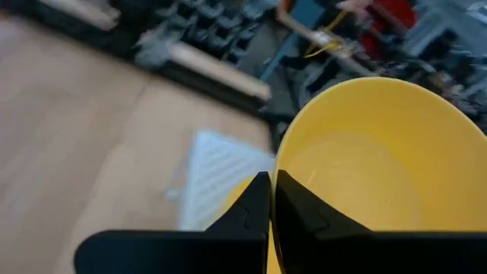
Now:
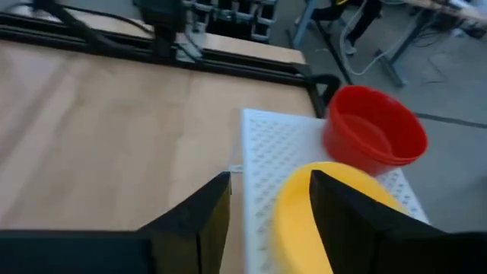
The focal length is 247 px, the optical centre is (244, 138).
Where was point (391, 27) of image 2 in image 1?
hidden
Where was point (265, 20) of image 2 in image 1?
[237, 51]
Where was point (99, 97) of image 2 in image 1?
[23, 74]
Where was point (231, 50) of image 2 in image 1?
[199, 67]
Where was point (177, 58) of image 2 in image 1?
[136, 60]
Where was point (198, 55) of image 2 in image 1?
[164, 61]
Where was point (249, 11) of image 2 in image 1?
[225, 38]
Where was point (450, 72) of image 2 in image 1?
hidden
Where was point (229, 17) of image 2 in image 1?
[203, 39]
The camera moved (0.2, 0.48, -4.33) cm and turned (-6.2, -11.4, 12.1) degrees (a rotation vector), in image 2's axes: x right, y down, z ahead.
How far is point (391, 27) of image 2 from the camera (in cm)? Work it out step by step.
Same point in image 1: hidden, so can't triangulate
Estimated depth ≈ 365.2 cm
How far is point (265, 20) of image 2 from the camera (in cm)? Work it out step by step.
Same point in image 1: (237, 51)
Lens distortion: small
Without the rotation = (237, 51) rotated by (6.2, 11.4, -12.1) degrees = (265, 17)
Parallax in y = 17 − 20 = -3 px, too small to triangulate
Estimated depth ≈ 212.0 cm
